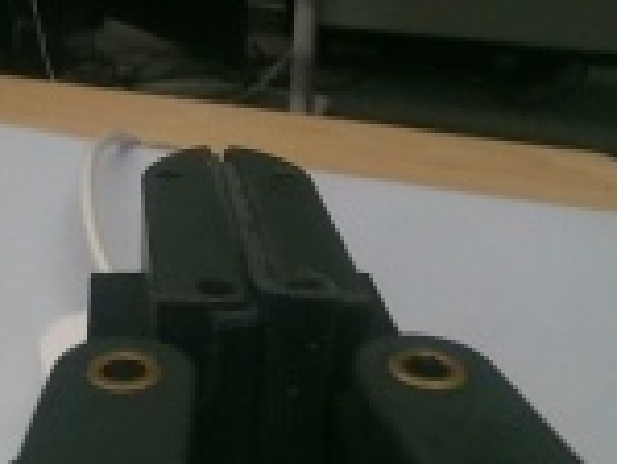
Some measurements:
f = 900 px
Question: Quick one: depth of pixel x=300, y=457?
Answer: 80 mm

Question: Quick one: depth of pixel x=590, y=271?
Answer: 405 mm

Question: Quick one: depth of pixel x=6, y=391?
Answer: 308 mm

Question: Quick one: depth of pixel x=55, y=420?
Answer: 64 mm

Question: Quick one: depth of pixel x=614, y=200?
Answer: 490 mm

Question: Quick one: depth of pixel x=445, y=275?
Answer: 392 mm

